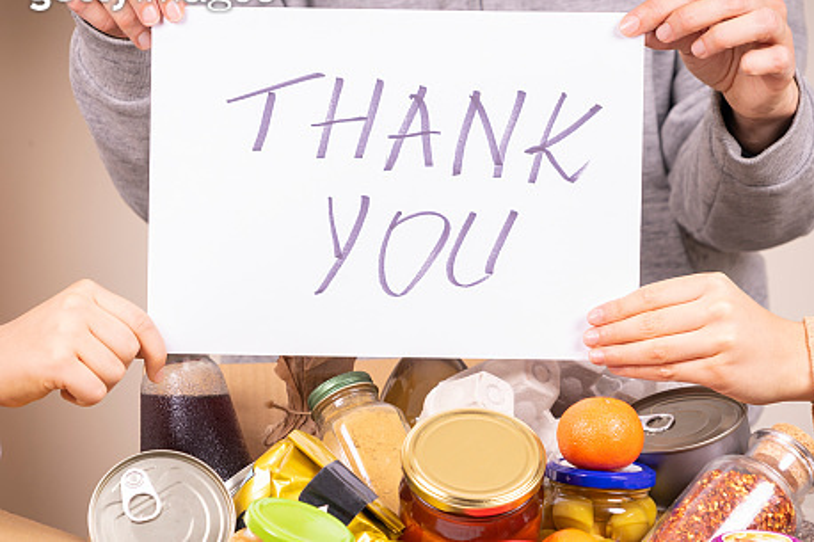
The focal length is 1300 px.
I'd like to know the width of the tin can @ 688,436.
approximately 7.6 centimeters
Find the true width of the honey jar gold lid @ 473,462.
approximately 8.1 centimeters
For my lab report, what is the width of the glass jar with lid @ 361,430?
approximately 4.9 centimeters
